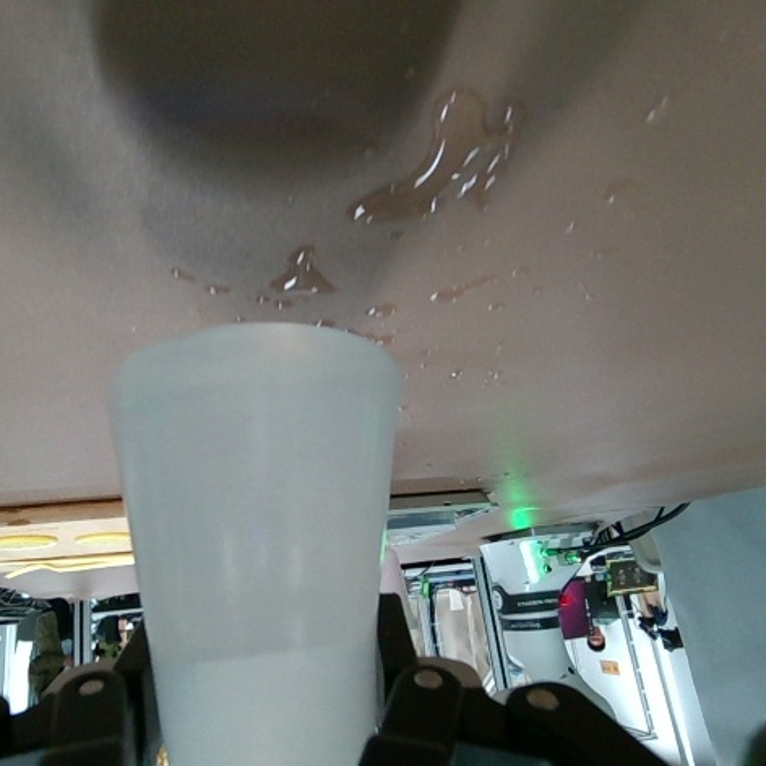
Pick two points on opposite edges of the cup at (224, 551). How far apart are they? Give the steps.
Actual span ≈ 5.1 cm
Edge pixels: (135, 551), (378, 551)
Apparent span = 378 - 135 = 243 px
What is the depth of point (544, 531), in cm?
122.2
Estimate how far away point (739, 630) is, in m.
1.705
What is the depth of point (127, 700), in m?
0.113
